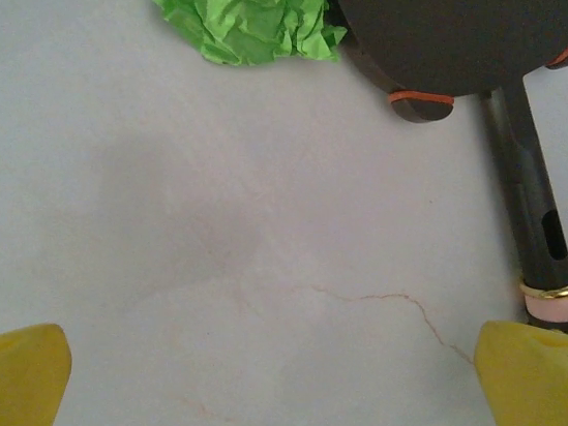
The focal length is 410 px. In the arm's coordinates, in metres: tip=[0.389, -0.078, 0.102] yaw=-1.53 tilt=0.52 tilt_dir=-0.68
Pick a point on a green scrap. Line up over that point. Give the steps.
Green scrap: at (243, 6)
Spot straight below the gripper: (200, 261)
Offset right in the picture ≈ 0.015 m
Offset up in the picture ≈ 0.100 m
Picture right, in the arm's axes = (cos(yaw), sin(yaw)) = (cos(-1.53), sin(-1.53)) = (0.041, -0.999)
Picture up, in the arm's axes = (-sin(yaw), cos(yaw)) = (0.999, 0.041)
Move = offset right * picture right + offset up * picture up = 0.015 * (0.041, -0.999) + 0.100 * (0.999, 0.041) = (0.101, -0.011) m
Target = tip + move = (0.389, -0.078) + (0.101, -0.011) = (0.490, -0.089) m
Distance to move = sqrt(0.101^2 + (-0.011)^2) = 0.102 m
Lined up to begin with (within 0.02 m)? 0.102 >= 0.02, so no
